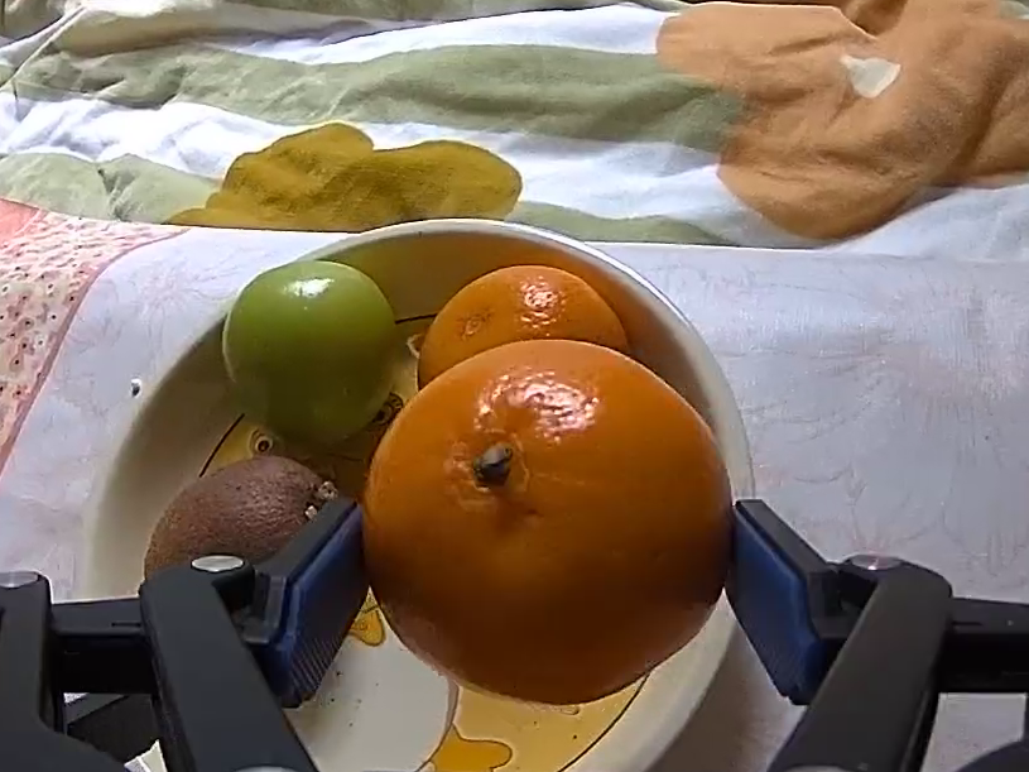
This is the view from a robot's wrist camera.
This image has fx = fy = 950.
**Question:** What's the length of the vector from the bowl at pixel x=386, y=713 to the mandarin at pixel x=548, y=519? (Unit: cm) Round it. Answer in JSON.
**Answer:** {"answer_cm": 15}

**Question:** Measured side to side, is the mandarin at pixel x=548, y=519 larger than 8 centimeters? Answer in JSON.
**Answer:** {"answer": false}

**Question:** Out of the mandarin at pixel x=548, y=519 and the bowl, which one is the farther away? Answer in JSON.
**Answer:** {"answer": "bowl"}

